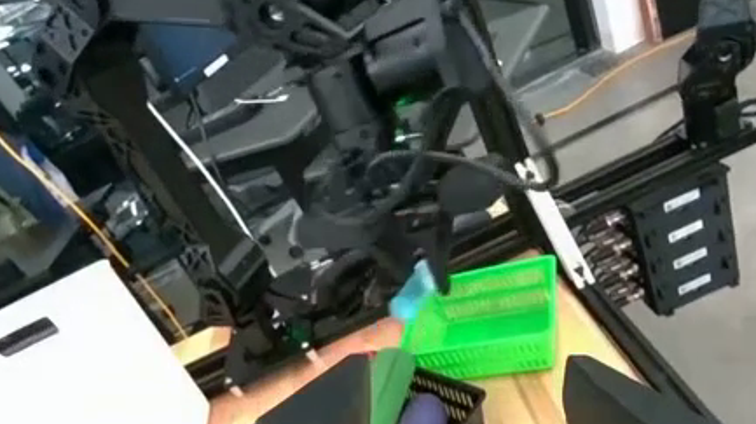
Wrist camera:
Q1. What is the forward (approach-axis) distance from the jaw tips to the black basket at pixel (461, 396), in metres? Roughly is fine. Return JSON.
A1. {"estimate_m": 0.34}

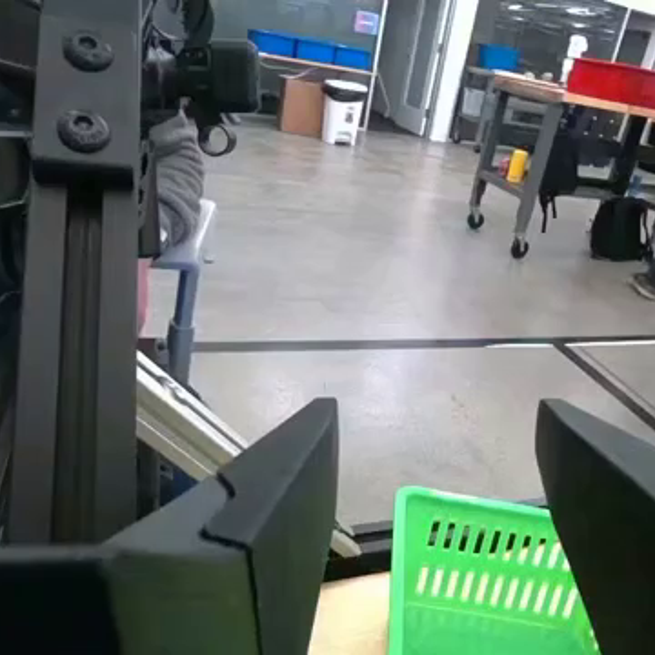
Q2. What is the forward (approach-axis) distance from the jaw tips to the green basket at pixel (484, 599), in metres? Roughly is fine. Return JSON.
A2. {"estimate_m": 0.12}

